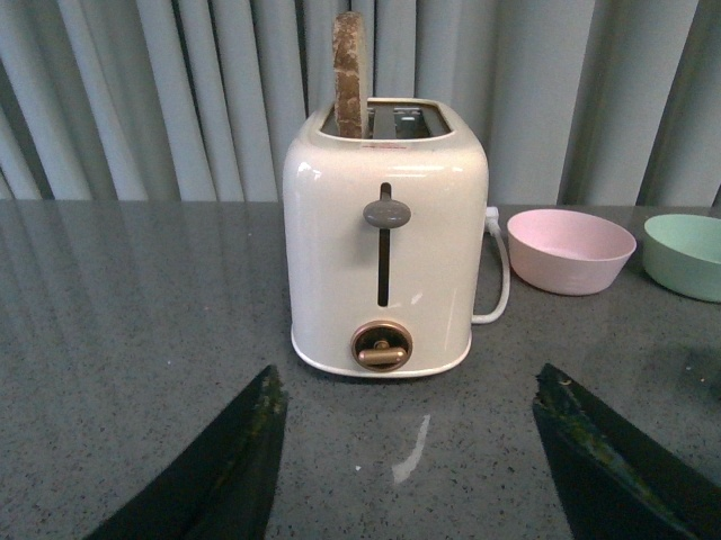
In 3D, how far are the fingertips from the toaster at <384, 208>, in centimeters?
~13.1 cm

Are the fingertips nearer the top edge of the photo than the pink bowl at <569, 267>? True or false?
false

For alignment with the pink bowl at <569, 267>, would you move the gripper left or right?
right

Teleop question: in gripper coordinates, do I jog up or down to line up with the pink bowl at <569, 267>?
down

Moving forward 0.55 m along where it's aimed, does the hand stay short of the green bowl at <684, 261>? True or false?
false

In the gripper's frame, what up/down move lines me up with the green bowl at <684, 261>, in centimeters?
down 11.7 cm

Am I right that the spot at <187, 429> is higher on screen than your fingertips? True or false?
false

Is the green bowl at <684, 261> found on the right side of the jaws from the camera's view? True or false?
true

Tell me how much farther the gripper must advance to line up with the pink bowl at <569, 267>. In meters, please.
~0.263 m

